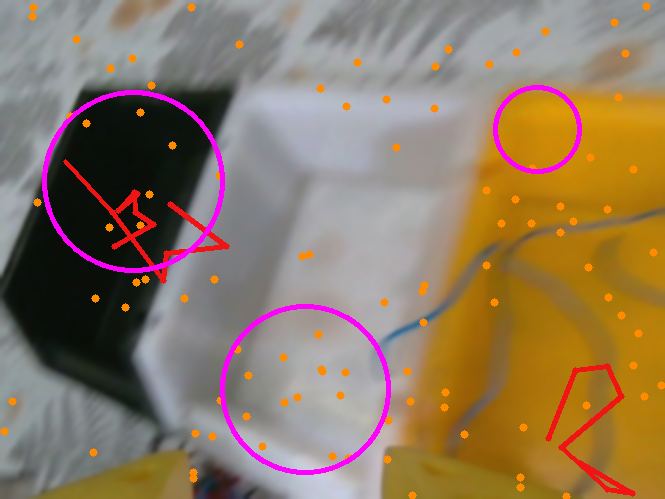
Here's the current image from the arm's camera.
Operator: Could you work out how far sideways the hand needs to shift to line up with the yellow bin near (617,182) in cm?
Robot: right 13.7
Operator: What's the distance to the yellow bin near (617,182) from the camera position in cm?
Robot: 19.1
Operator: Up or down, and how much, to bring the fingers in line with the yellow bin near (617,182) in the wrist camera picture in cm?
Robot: up 3.1
